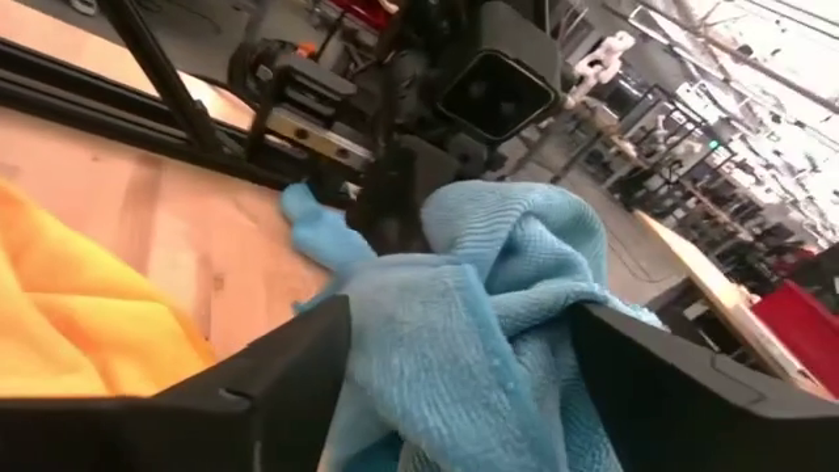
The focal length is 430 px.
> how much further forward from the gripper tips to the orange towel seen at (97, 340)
I'd say 0.122 m.
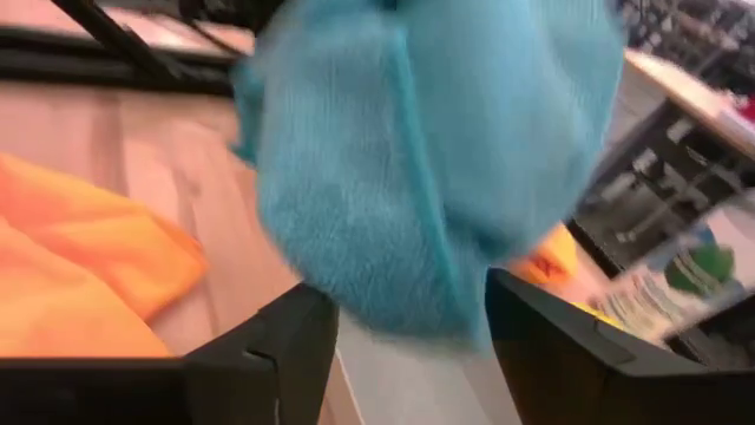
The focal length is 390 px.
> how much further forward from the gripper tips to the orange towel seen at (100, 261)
I'd say 0.139 m.
